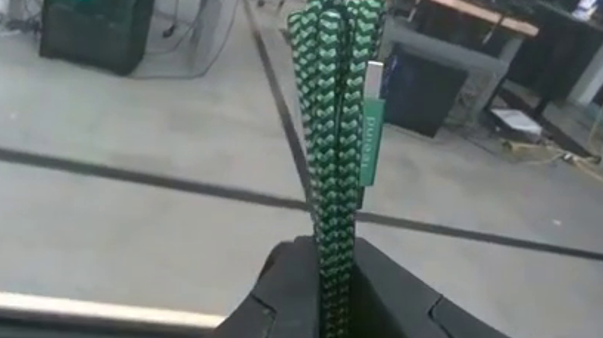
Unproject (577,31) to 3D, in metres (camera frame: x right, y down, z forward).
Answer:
(1.989, -0.993, 3.516)

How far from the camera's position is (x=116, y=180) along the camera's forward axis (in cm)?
178.1

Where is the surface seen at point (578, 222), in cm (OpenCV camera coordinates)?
(167.2, 32.2, 293.0)

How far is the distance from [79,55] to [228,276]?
1.59 meters

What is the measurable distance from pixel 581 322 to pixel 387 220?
0.91 m

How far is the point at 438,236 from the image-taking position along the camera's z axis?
223.4 centimetres

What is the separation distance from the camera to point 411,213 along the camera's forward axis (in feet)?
7.64

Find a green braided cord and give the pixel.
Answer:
(330, 126)

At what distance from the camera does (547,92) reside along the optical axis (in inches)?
164.85

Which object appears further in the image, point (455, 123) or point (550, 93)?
point (550, 93)

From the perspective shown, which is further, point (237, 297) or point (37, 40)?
point (37, 40)

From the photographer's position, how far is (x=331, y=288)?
0.299ft

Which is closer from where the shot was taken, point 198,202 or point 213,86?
point 198,202

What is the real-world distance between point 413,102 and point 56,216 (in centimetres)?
229.0

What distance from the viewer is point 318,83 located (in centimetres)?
8.7

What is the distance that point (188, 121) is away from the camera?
233.7cm

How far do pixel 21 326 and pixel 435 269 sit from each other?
1915 millimetres

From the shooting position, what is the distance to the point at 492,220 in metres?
2.56
